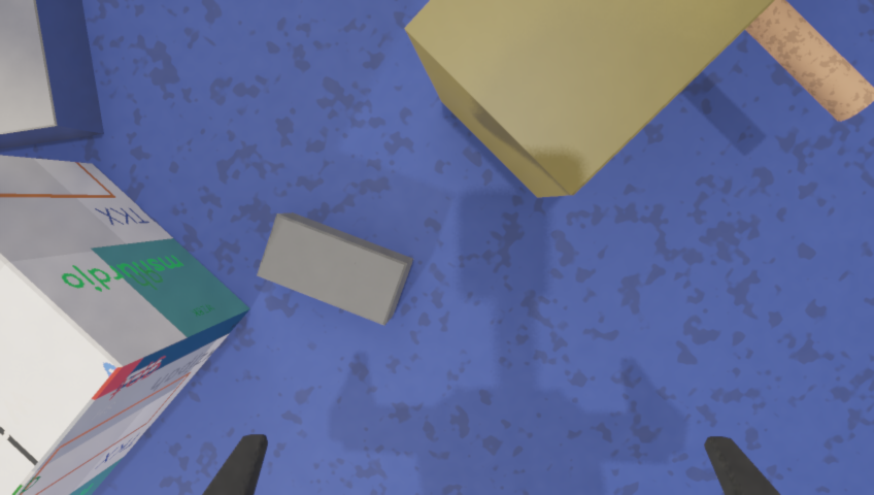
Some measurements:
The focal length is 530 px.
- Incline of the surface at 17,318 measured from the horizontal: 0 deg
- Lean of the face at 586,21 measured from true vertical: 90 deg
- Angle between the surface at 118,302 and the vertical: 0 deg
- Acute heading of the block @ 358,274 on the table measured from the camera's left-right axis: 20 deg
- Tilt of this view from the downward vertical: 8 deg
